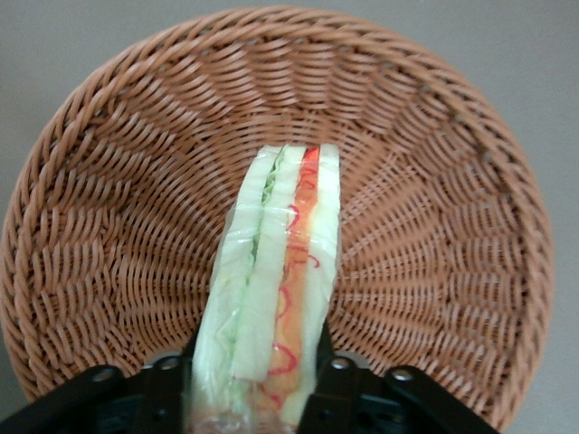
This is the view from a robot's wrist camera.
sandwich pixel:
(281, 262)
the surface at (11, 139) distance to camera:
23 cm.
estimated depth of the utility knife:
No utility knife in view.
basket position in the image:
(434, 226)
